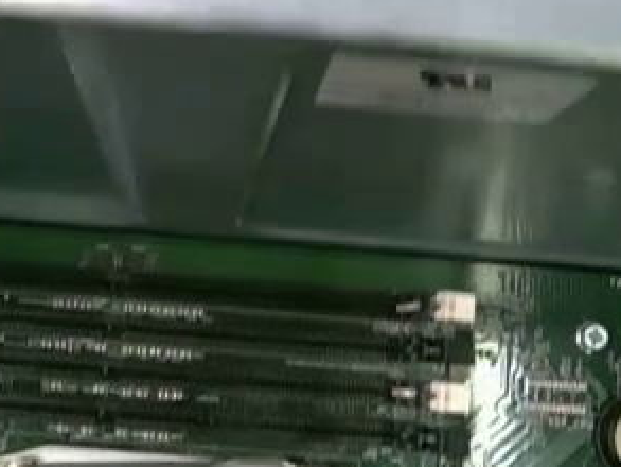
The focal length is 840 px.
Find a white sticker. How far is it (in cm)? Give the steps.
Location: (456, 88)
Edge pixels: (325, 77), (578, 100)
Apparent size = sqrt((578 - 325)^2 + (100 - 77)^2) = 254 px
True size: about 3.0 cm
Depth = focal length * true size / apparent size = 840 * 3.0 / 254 = 9.9 cm
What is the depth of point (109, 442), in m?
0.203
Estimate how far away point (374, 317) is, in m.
0.206
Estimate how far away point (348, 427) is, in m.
0.204
